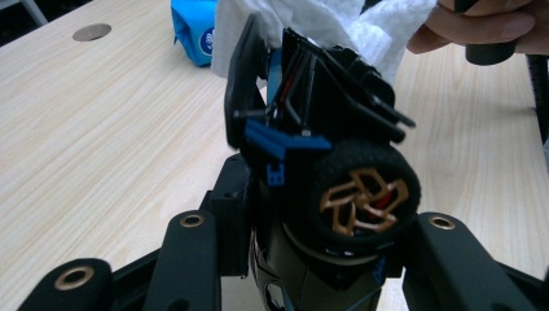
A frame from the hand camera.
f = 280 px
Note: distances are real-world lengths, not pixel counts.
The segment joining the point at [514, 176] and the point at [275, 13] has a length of 230 mm.
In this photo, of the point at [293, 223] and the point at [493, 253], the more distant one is the point at [493, 253].
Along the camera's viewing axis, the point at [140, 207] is 204 mm out.
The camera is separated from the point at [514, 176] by 209 mm.
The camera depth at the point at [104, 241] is 189 mm.
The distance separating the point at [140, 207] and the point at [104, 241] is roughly 31 mm.
